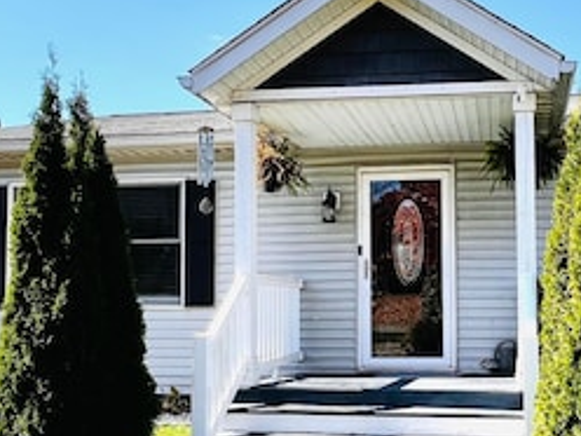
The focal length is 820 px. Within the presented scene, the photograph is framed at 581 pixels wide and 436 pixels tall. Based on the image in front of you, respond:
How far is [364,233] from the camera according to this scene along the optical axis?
8250 millimetres

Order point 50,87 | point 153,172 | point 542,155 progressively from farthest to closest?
point 153,172
point 542,155
point 50,87

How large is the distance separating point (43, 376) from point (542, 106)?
4068 millimetres

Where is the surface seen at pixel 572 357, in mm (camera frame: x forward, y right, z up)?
(4093, 1461, -727)

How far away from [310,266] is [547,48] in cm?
382

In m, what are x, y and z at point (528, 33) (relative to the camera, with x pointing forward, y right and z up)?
(5.39, 1.62, 1.26)

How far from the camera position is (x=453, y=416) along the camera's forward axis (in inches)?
222

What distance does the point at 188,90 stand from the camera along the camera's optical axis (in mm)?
6168

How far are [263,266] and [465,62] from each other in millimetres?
3548

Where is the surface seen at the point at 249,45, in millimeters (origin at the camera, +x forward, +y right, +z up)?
(5981, -283, 1245)

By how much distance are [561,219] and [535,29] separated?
180cm

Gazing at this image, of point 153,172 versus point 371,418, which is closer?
point 371,418

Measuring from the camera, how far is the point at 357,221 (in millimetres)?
8273

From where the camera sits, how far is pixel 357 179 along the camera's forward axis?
8285mm

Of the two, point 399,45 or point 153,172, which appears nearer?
point 399,45

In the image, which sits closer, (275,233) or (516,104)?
(516,104)

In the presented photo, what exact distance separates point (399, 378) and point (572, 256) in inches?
135

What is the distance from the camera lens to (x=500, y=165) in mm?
7384

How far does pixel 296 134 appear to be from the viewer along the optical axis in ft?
25.0

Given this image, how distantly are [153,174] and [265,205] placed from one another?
1.28 metres

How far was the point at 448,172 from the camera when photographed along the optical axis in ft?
26.3

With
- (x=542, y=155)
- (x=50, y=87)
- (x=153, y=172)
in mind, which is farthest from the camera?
(x=153, y=172)

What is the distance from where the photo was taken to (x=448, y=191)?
26.3ft
